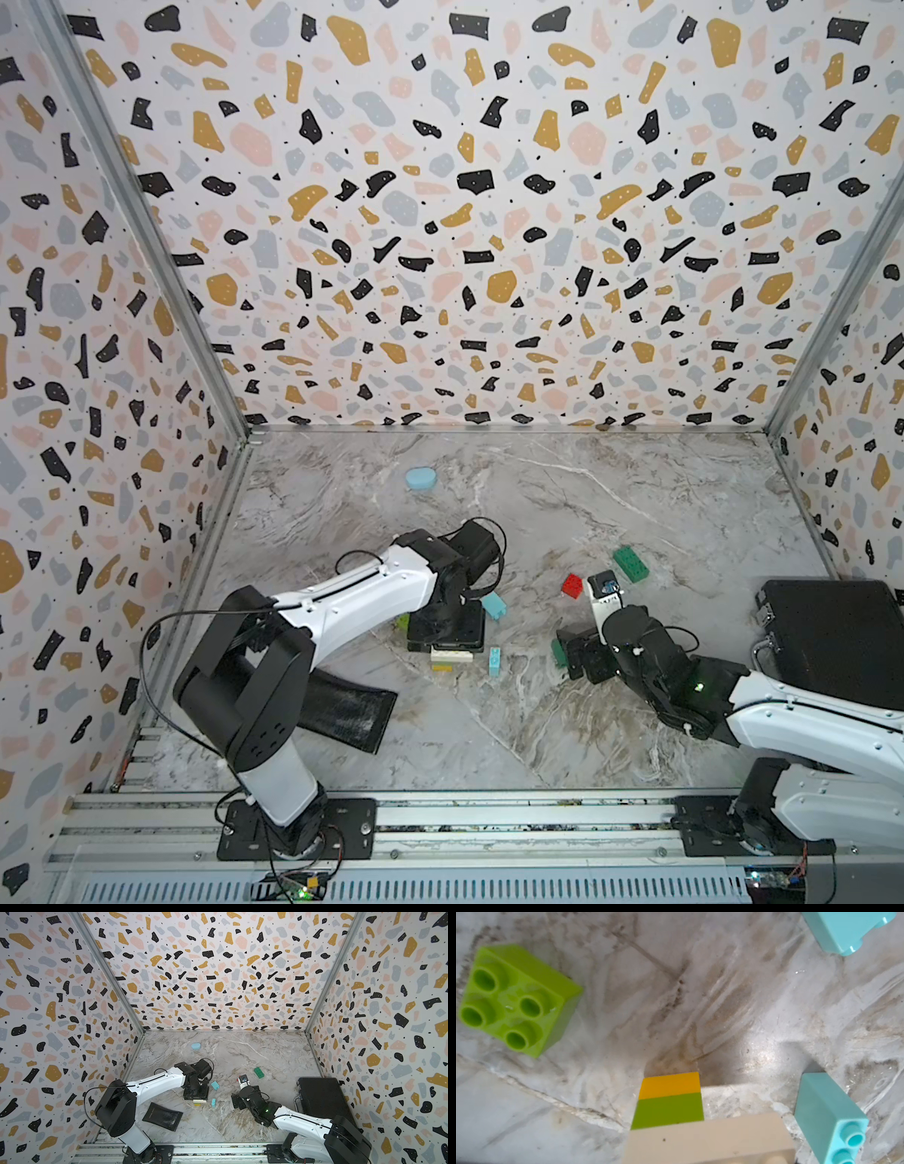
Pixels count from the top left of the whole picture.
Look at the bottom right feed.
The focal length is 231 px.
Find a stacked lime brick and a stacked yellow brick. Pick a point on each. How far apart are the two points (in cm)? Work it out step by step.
Stacked lime brick: pixel (667, 1110), depth ≈ 10.4 cm
Stacked yellow brick: pixel (670, 1085), depth ≈ 12.0 cm
Difference across the image ≈ 0.8 cm
Depth difference = 12.0 - 10.4 = 1.6 cm
Straight-line distance = √(difference across the image² + depth difference²) = √(0.8² + 1.6²) = 1.8 cm
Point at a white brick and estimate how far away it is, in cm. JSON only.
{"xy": [707, 1145], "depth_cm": 8.6}
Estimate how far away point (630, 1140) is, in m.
0.090
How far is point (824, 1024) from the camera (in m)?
0.127
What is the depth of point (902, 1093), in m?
0.151
